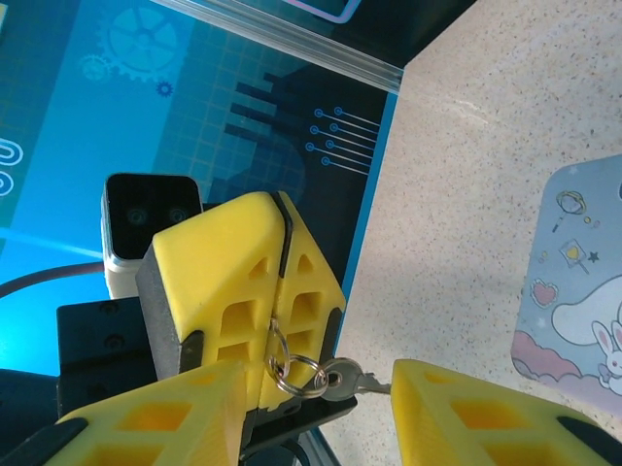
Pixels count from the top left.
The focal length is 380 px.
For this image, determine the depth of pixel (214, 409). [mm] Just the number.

69

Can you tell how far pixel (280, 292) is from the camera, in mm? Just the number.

100

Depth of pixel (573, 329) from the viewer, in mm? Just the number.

198

